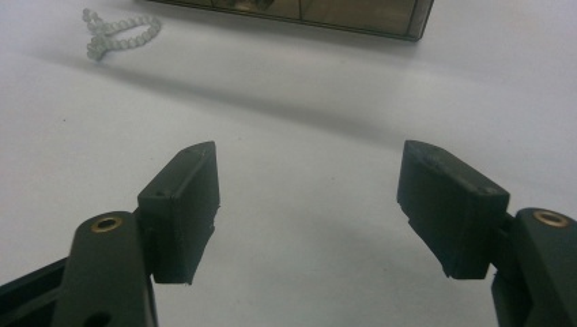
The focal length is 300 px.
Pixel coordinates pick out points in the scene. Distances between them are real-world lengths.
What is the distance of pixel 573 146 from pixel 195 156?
0.18 m

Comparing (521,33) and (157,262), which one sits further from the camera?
(521,33)

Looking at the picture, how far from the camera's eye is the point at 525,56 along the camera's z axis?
0.18m

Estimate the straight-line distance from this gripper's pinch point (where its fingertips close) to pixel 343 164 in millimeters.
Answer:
44

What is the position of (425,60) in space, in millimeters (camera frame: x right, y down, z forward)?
(89, -67, 188)

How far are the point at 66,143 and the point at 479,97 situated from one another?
9.50 inches

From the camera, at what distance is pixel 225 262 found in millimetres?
128

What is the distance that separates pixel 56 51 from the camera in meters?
0.22

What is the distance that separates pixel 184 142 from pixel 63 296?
0.12 meters

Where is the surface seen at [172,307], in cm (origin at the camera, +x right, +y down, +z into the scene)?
(-4.7, 5.8, 12.0)

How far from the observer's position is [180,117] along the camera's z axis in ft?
0.57

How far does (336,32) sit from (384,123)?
0.282 ft

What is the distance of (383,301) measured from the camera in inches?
4.57

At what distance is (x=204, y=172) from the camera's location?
8.8 centimetres

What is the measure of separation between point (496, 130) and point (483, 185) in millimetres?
107

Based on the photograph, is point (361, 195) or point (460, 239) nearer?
point (460, 239)

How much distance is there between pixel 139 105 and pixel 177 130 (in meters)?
0.04

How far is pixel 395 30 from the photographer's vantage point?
0.634 feet

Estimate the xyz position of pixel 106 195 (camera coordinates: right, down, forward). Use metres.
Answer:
(-0.092, 0.016, 0.150)

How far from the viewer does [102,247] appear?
0.06 metres

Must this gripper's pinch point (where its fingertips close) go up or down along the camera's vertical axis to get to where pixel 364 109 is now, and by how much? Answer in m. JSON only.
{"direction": "up", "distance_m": 0.040}

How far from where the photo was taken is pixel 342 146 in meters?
0.16

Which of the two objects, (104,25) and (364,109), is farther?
(104,25)

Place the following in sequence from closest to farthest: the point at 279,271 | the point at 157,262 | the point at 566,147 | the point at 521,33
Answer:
1. the point at 157,262
2. the point at 279,271
3. the point at 566,147
4. the point at 521,33

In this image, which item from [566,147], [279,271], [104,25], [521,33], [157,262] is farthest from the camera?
[104,25]

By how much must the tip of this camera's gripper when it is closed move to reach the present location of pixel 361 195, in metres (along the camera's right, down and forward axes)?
(0.026, 0.007, 0.029)

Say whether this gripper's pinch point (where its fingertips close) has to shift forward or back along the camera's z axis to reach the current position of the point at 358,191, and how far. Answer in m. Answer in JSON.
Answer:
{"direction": "forward", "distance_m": 0.030}
